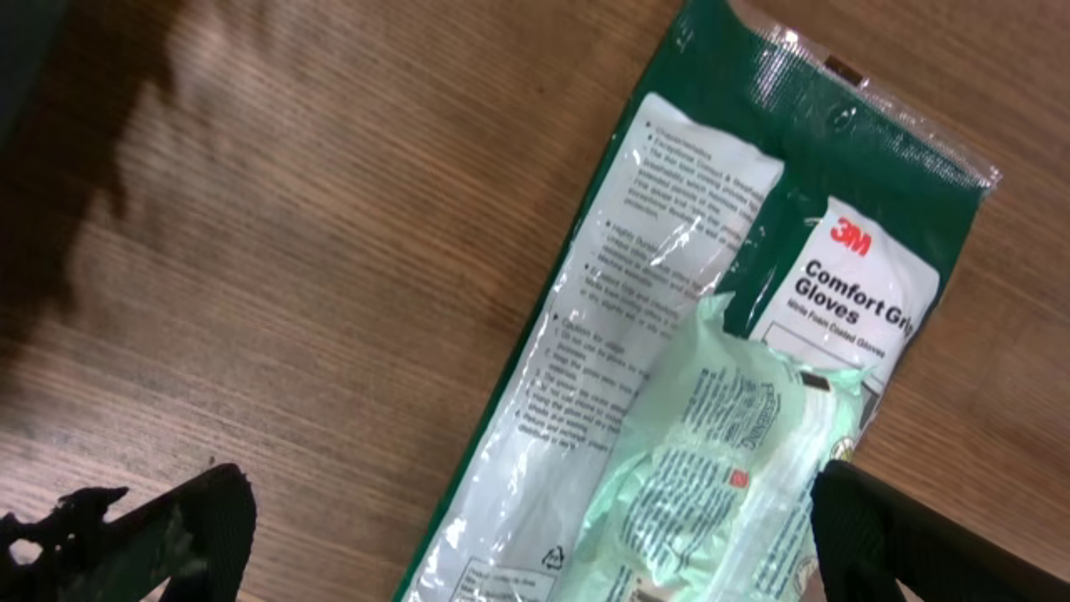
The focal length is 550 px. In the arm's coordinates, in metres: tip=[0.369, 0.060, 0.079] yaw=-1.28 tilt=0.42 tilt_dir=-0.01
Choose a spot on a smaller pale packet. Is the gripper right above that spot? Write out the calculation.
Smaller pale packet: pixel (741, 418)
Where the gripper would land: (499, 385)
Gap right in the image ~ 0.065 m
Gap up in the image ~ -0.002 m
Image right, in the arm's axes = (cos(yaw), sin(yaw)) = (cos(-1.28), sin(-1.28)) = (0.287, -0.958)
Image up, in the arm's axes = (-sin(yaw), cos(yaw)) = (0.958, 0.287)
Move = gap right * image right + gap up * image up = 0.065 * (0.287, -0.958) + (-0.002) * (0.958, 0.287) = (0.017, -0.063) m
Goal = tip + move = (0.369, 0.060) + (0.017, -0.063) = (0.386, -0.003) m
Length of the move = sqrt(0.017**2 + (-0.063)**2) = 0.065 m
Lined up (within 0.02 m)? 0.065 >= 0.02, so no
